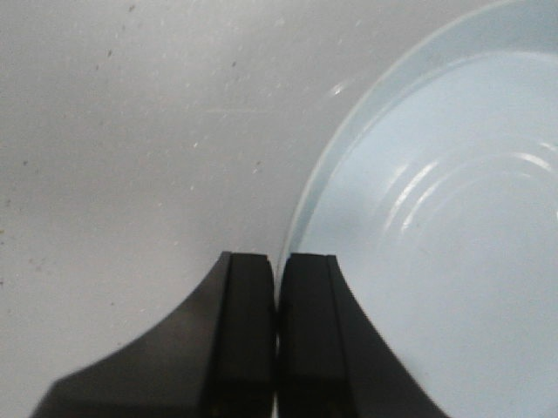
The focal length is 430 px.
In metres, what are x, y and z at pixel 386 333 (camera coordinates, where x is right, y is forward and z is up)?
(0.040, 0.161, -0.054)

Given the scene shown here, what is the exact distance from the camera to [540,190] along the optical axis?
6.28 inches

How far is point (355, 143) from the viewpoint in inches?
5.85

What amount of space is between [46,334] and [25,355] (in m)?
0.013

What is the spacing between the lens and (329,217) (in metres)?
0.151

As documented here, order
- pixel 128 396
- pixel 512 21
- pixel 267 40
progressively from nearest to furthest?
pixel 128 396
pixel 512 21
pixel 267 40

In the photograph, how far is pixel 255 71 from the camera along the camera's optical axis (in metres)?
0.172

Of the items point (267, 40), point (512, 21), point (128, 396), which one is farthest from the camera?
point (267, 40)

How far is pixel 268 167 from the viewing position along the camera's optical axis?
0.585 ft

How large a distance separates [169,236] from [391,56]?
0.118m

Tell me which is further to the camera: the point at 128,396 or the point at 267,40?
the point at 267,40

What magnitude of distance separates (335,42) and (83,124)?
0.106 meters

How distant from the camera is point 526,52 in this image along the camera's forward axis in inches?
5.86

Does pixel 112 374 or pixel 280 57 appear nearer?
pixel 112 374

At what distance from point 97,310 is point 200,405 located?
0.461 ft

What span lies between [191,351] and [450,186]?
0.116 meters

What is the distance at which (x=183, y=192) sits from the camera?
17.8 cm

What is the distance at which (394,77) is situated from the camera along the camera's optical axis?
148 millimetres

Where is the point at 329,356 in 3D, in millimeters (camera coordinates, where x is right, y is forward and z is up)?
(9, 77, -30)

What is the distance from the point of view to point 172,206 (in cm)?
17.9

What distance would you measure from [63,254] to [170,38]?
99 millimetres

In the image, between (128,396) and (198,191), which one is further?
(198,191)

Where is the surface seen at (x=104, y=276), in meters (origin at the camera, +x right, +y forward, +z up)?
(-0.074, 0.181, -0.037)
